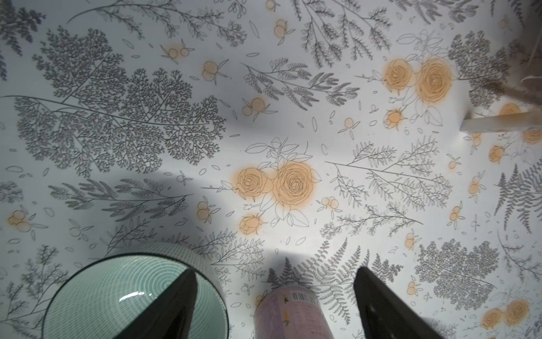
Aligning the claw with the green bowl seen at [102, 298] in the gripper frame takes 13.7cm left and 6.7cm down.
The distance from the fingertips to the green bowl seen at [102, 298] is 15.5cm.
